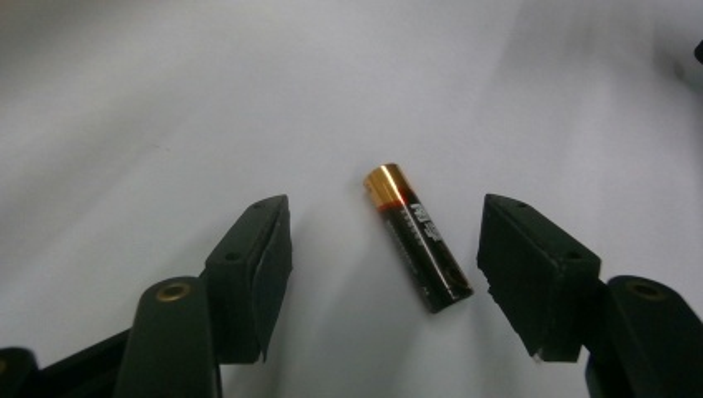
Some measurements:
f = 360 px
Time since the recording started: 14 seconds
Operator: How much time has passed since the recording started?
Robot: 14 seconds
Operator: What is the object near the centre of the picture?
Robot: It is a battery.
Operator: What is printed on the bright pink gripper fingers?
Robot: The gripper fingers are black, not pink.
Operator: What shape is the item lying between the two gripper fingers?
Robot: It is a cylinder.
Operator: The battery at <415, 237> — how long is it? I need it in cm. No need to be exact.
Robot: 5 centimeters.
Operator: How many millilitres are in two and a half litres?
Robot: 2,500 millilitres
